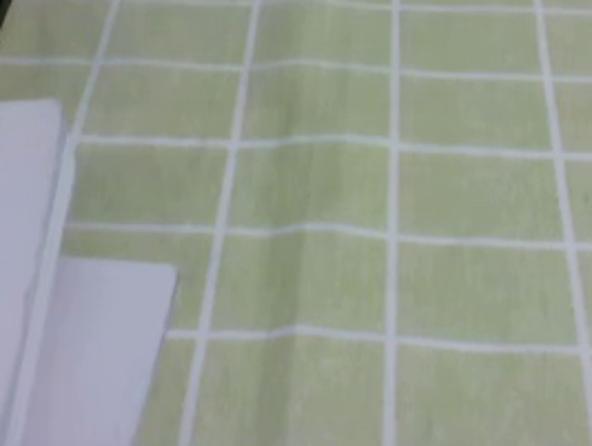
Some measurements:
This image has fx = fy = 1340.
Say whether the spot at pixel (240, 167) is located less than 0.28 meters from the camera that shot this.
no
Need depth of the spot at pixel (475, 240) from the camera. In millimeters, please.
Close to 362 millimeters.
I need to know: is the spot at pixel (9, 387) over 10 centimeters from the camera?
yes
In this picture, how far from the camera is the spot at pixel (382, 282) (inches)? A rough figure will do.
The camera is 14 inches from the spot at pixel (382, 282).
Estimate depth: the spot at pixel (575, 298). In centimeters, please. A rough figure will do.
Its depth is about 35 centimeters.
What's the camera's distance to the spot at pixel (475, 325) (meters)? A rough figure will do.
Somewhere near 0.34 meters.
